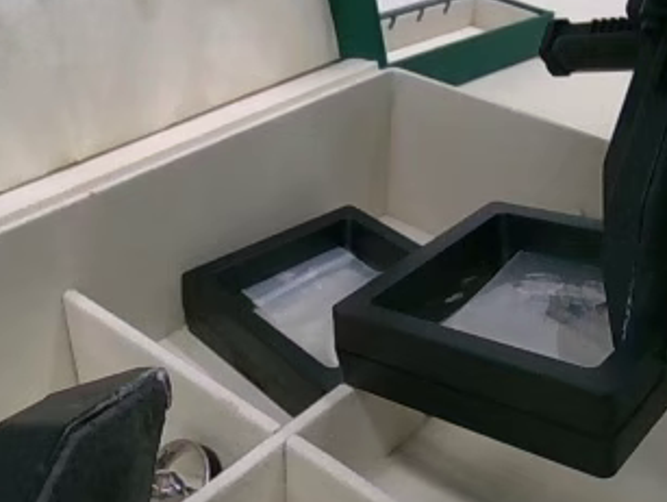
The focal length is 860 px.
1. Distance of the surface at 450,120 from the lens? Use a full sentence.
Measured from the camera, the surface at 450,120 is 289 mm away.
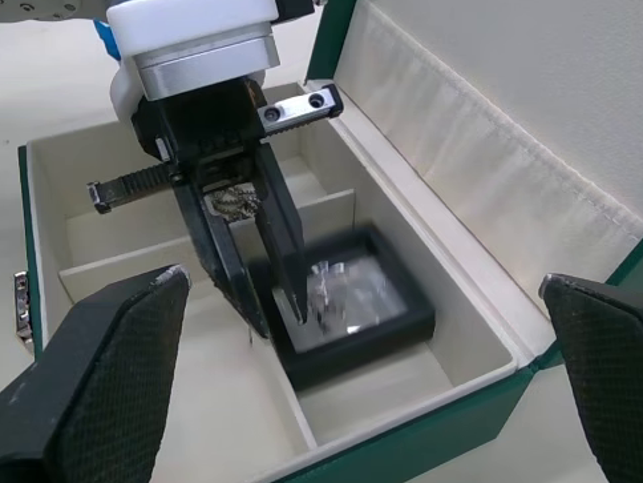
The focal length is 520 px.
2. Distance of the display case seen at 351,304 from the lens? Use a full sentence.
Measured from the camera, the display case seen at 351,304 is 256 mm away.
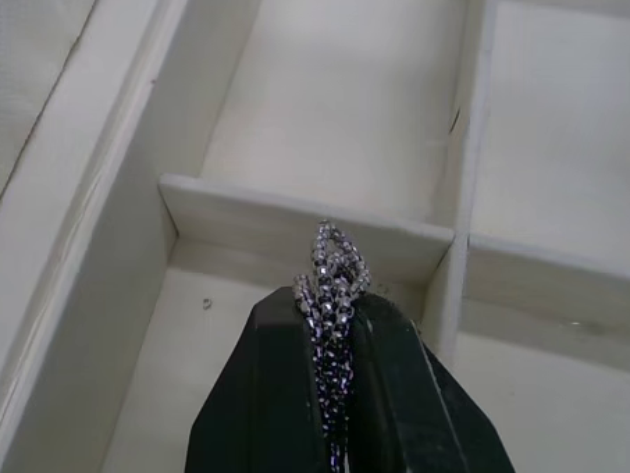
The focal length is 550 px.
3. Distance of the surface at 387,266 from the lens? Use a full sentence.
Measured from the camera, the surface at 387,266 is 146 mm away.
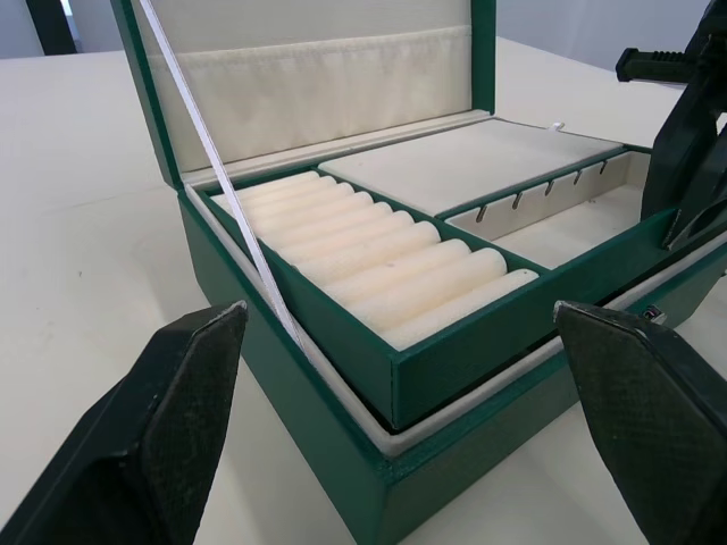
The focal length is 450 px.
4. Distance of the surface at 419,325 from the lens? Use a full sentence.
Measured from the camera, the surface at 419,325 is 129 mm away.
